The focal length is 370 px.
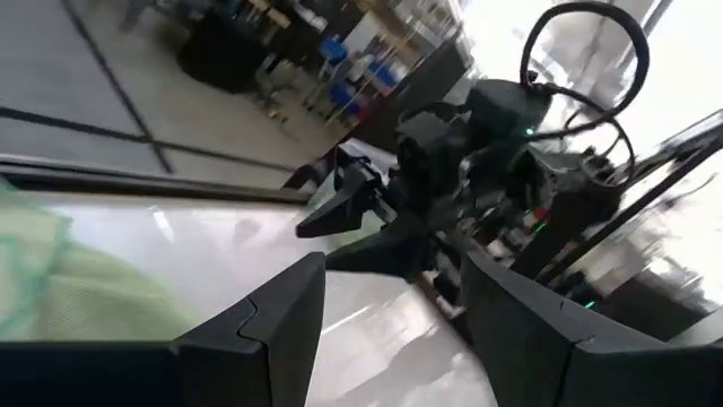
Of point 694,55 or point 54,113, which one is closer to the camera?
point 54,113

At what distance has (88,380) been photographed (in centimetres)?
3.5

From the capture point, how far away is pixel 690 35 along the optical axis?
9.308 ft

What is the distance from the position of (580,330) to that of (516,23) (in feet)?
16.03

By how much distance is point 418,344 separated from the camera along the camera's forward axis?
610mm

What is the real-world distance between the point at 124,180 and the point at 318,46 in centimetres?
485.3

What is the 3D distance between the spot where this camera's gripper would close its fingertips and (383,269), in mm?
186

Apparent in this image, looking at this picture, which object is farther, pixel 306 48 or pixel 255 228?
pixel 306 48

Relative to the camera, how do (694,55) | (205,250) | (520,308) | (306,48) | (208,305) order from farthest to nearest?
1. (306,48)
2. (694,55)
3. (205,250)
4. (208,305)
5. (520,308)

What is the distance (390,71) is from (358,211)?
4.76 m

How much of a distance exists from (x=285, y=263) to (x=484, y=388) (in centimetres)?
43.6

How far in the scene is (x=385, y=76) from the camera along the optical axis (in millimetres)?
4767

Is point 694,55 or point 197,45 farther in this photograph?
point 197,45

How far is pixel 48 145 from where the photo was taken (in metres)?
1.77

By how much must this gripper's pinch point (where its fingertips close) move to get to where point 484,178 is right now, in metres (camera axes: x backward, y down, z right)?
(-0.220, -0.045, 0.098)

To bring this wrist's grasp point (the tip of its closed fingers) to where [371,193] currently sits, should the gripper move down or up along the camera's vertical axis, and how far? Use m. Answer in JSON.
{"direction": "up", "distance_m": 0.030}

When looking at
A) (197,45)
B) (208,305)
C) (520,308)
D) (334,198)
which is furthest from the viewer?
(197,45)

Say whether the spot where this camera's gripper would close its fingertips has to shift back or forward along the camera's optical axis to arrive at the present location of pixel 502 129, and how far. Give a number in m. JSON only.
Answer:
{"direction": "forward", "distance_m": 0.188}

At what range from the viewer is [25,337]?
231mm

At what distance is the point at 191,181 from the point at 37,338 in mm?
270

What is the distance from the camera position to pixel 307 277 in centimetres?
8.5

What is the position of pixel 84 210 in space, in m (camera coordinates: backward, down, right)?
(-0.348, 0.004, -0.269)

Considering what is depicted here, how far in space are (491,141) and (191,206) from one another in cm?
37.0

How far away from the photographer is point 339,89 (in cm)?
496.8

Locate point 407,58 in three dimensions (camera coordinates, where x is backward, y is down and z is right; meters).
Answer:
(-4.630, -1.880, 0.551)

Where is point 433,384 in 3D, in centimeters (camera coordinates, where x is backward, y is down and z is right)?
(-55.1, 27.0, 10.5)

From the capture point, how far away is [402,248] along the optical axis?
0.947 ft
